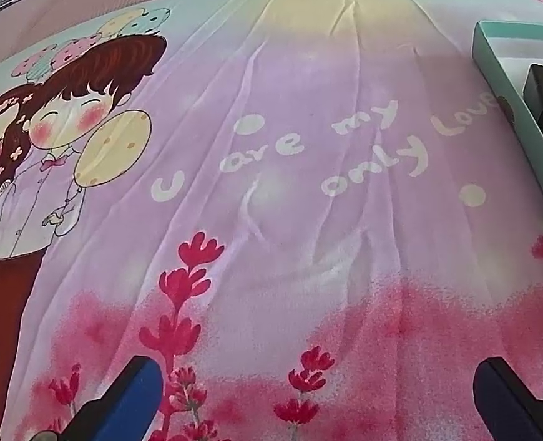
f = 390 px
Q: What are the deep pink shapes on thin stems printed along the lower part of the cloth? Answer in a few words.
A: Printed flowers
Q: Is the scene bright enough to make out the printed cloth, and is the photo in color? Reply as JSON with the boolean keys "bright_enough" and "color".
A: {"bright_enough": true, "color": true}
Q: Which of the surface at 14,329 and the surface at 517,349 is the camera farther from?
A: Comparing the surface at 517,349 and the surface at 14,329, the more distant object is the surface at 14,329.
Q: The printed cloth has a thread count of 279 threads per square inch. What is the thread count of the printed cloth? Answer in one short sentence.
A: The printed cloth has a thread count of 279 threads per square inch.
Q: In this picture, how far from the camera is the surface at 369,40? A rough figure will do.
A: The surface at 369,40 lies at roughly 26 cm from the camera.
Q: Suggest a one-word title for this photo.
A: Love
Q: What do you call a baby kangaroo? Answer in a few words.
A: A joey
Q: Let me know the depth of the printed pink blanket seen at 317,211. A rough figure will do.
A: The camera's distance to the printed pink blanket seen at 317,211 comes out to 19 cm.
